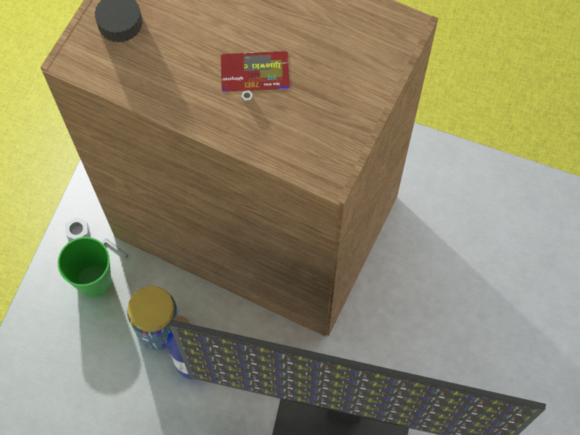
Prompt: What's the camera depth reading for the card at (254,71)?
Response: 1.40 m.

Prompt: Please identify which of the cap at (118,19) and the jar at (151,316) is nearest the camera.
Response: The cap.

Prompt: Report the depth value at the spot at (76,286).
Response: 1.83 m.

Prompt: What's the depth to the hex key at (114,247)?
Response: 1.96 m.

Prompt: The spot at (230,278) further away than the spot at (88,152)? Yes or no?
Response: Yes.

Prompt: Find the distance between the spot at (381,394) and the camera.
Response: 1.56 m.

